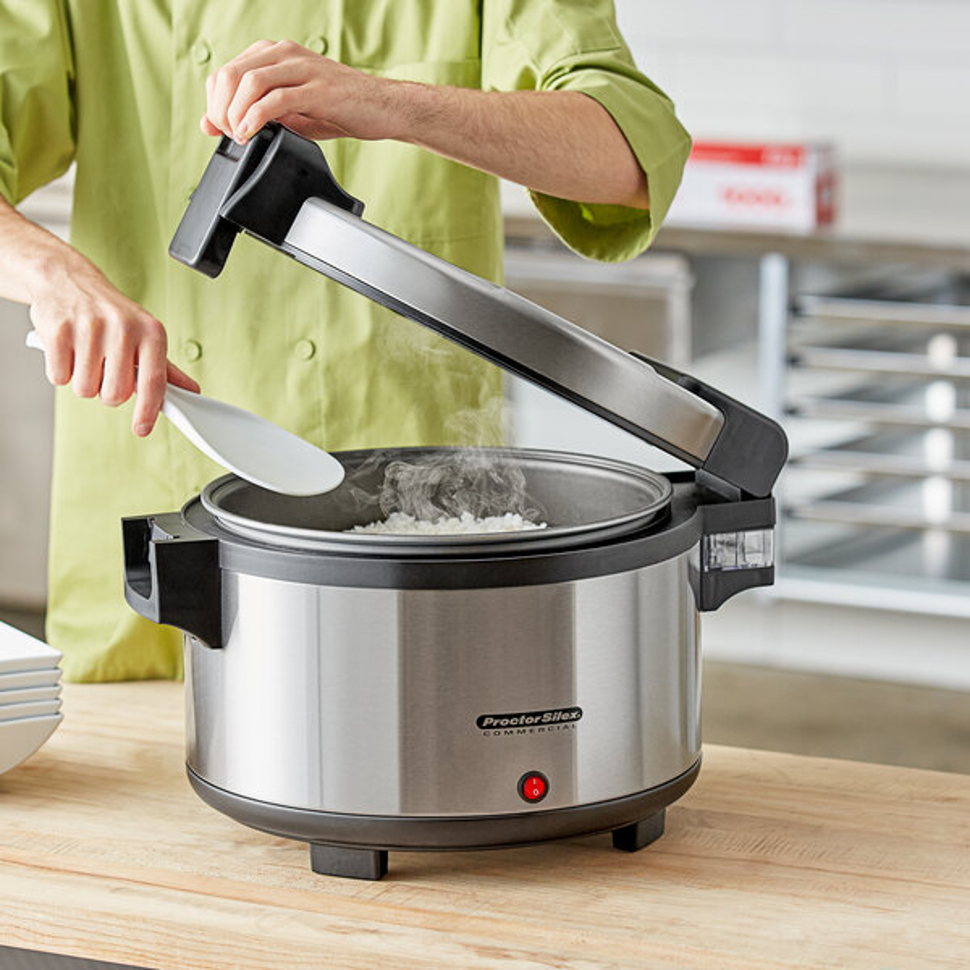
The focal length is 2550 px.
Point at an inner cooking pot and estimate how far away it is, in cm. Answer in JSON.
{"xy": [448, 490], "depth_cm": 201.5}
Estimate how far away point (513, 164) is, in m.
2.049
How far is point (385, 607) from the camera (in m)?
1.720
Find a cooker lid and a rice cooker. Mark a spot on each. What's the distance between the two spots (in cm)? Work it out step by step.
Cooker lid: pixel (466, 304), depth ≈ 171.9 cm
Rice cooker: pixel (453, 616), depth ≈ 172.0 cm
Offset across the image ≈ 21.1 cm
Depth offset = 172.0 − 171.9 = 0.1 cm
Straight-line distance = √(offset across the image² + depth offset²) = √(21.1² + 0.1²) = 21.1 cm
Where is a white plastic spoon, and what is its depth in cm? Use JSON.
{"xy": [244, 443], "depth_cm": 188.3}
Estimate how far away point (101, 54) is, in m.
2.308
